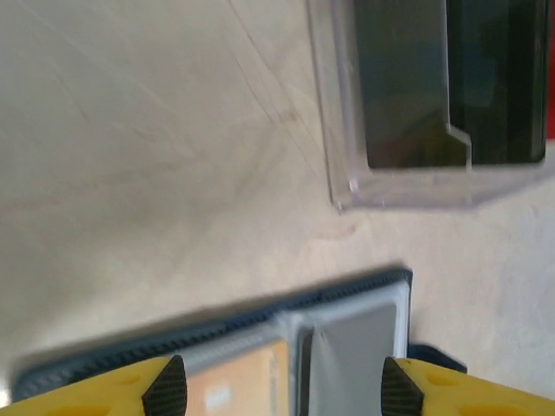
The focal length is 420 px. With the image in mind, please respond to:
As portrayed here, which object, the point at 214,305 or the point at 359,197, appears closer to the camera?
the point at 214,305

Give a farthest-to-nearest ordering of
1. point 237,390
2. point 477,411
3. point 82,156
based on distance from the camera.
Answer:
1. point 237,390
2. point 82,156
3. point 477,411

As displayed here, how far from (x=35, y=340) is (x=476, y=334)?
0.242 metres

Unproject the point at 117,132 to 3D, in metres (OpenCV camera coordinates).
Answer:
(-0.042, -0.020, 0.110)

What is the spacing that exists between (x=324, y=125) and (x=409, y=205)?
6.5cm

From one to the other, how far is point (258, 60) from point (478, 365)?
23.8cm

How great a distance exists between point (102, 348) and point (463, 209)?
0.189 metres

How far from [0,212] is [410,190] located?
158mm

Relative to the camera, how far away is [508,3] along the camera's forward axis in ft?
0.411

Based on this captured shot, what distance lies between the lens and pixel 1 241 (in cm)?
9.7

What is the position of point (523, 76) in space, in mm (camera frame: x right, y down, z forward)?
(76, -41, 129)

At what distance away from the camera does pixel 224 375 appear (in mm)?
126

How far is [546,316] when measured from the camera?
330 millimetres

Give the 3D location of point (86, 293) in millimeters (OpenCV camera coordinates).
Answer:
(-51, 23, 110)

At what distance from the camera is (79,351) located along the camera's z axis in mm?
110

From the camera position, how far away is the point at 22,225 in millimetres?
99

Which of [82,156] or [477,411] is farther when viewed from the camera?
[82,156]

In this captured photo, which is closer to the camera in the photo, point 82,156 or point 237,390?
point 82,156

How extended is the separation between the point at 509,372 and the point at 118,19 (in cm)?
32.8

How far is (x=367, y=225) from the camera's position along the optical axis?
0.579 ft

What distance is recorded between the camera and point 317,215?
15.8cm

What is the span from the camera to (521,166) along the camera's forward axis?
0.449 feet

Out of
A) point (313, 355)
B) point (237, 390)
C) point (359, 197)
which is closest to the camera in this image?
point (237, 390)
